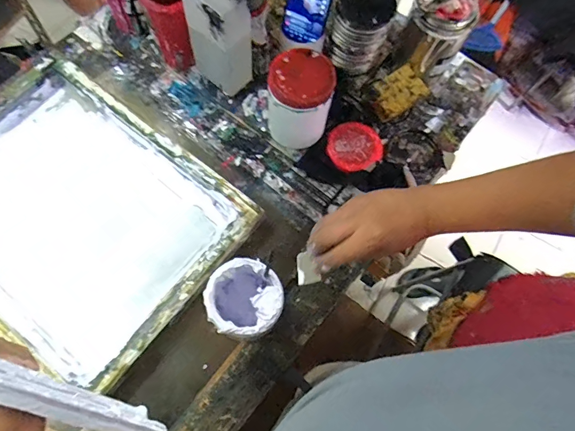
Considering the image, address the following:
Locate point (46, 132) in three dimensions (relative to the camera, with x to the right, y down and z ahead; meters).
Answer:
(-0.461, -0.159, 0.744)

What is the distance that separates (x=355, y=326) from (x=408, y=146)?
84.6cm

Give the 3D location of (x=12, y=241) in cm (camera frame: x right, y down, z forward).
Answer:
(-48.2, 4.6, 67.9)

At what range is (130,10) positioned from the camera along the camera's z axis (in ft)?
2.517

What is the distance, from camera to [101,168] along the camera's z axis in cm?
73.4

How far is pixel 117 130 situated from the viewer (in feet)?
2.408

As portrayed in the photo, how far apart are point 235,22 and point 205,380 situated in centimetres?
54.9

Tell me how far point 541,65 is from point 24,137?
188.3 cm

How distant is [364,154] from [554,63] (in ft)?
4.634

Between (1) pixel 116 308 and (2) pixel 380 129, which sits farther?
(2) pixel 380 129

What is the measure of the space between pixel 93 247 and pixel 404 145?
23.45 inches

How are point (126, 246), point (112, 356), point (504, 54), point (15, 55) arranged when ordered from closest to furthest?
point (112, 356), point (126, 246), point (15, 55), point (504, 54)

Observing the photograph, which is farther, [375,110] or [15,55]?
[15,55]

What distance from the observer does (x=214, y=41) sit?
2.117 ft

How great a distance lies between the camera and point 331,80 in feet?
2.015

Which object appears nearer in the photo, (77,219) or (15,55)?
(77,219)

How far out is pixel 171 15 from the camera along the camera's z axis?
662 mm

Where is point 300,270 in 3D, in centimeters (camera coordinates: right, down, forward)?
(1.6, 6.7, 48.9)

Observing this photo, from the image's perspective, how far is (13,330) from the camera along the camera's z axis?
58.1cm

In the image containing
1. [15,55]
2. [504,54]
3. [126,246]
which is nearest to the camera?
[126,246]

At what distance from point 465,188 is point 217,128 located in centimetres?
46.8

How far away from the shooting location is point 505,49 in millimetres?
1779

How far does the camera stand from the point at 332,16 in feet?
2.259
